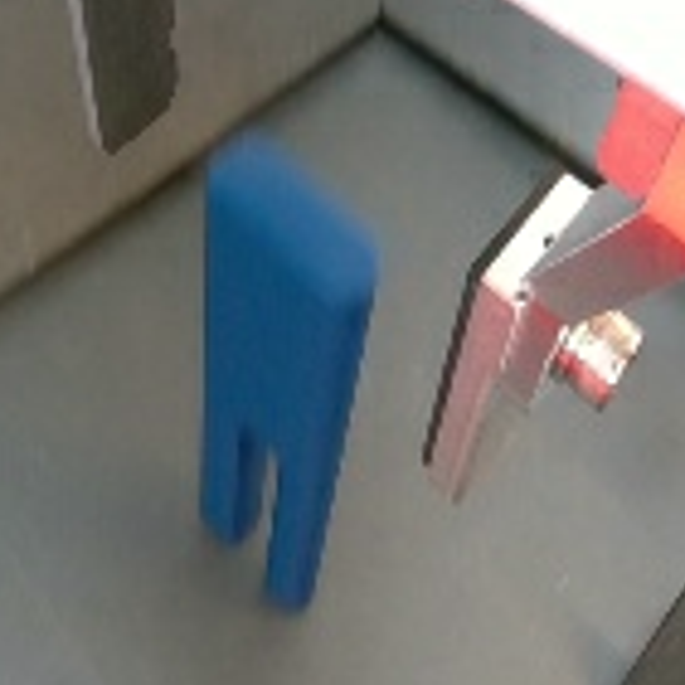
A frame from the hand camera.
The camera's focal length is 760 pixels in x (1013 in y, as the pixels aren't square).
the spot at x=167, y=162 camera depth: 29.2 centimetres.
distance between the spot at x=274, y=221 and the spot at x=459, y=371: 4.5 centimetres.
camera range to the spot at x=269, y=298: 15.6 centimetres.
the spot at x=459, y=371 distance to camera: 12.9 centimetres.
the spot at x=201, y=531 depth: 22.5 centimetres.
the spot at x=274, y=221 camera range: 15.1 centimetres.
